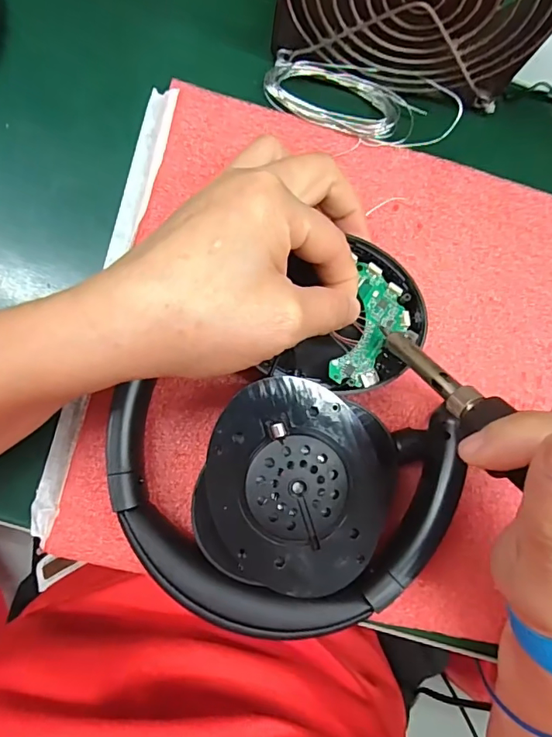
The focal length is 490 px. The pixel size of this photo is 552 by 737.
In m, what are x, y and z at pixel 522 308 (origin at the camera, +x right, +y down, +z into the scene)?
(0.128, -0.031, 0.255)

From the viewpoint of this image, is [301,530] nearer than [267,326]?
No

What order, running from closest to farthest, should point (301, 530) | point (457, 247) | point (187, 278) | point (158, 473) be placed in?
1. point (187, 278)
2. point (301, 530)
3. point (158, 473)
4. point (457, 247)

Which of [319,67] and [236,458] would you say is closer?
[236,458]

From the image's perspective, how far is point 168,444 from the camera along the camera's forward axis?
9.12 inches

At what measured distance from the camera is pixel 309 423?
0.655ft

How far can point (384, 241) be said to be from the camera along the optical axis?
0.25m

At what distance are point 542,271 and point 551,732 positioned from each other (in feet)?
0.69

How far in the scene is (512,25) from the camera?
0.21m

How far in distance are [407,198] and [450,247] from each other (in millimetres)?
33

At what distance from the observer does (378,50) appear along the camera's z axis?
0.24m

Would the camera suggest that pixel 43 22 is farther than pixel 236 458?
Yes

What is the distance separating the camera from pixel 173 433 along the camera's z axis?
0.763 feet

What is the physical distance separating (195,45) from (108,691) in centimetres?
31.2

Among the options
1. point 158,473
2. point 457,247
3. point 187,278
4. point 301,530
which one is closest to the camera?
point 187,278

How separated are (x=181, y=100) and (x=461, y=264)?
16.3 cm

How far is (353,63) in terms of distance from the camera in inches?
9.65

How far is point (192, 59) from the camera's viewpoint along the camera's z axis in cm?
25.5

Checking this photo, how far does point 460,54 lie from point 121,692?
1.072ft

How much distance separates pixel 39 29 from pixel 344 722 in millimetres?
413

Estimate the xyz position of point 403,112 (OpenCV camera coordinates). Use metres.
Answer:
(0.067, -0.135, 0.258)

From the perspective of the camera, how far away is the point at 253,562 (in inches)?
7.77

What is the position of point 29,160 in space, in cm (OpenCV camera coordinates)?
(-12.1, -10.2, 24.1)
